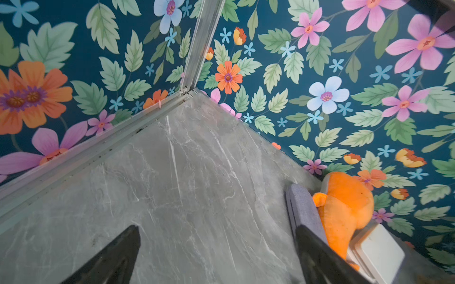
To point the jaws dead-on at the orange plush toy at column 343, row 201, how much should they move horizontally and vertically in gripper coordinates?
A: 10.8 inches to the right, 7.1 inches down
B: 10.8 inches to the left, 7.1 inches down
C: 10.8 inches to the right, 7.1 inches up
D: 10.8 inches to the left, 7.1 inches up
A: 10.8 inches to the right, 7.1 inches down
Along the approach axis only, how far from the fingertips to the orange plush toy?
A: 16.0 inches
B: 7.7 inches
B: 7.7 inches
